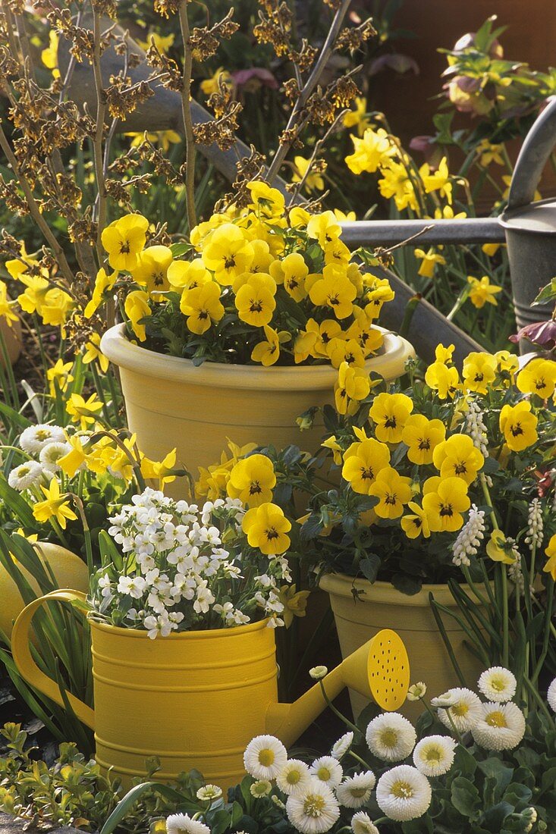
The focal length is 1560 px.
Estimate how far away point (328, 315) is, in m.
1.432
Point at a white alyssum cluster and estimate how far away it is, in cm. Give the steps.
Location: (186, 568)
Endpoints: (102, 566), (288, 580)
Size in the image = sqrt((288 - 102)^2 + (580 - 566)^2) = 187 px
Physical size: about 14.6 cm
Distance from the camera = focal length * physical size / size in the image = 1560 * 14.6 / 187 = 121.8 cm
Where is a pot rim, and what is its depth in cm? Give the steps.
Location: (238, 371)
Endpoints: (100, 349), (403, 364)
Size in the image = sqrt((403 - 100)^2 + (364 - 349)^2) = 303 px
Physical size: about 26.8 cm
Distance from the camera = focal length * physical size / size in the image = 1560 * 26.8 / 303 = 138.0 cm
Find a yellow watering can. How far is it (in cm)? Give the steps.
Location: (202, 694)
Endpoints: (35, 687), (406, 691)
Size in the image = sqrt((406 - 35)^2 + (691 - 687)^2) = 371 px
Physical size: about 29.0 cm
Distance from the camera = focal length * physical size / size in the image = 1560 * 29.0 / 371 = 121.9 cm
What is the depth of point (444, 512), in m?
1.237
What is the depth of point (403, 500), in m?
1.249
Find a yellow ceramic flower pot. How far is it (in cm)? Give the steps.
Location: (223, 399)
Endpoints: (125, 405), (400, 372)
Size in the image = sqrt((400 - 125)^2 + (405 - 372)^2) = 277 px
Physical size: about 25.0 cm
Distance from the camera = focal length * physical size / size in the image = 1560 * 25.0 / 277 = 140.8 cm
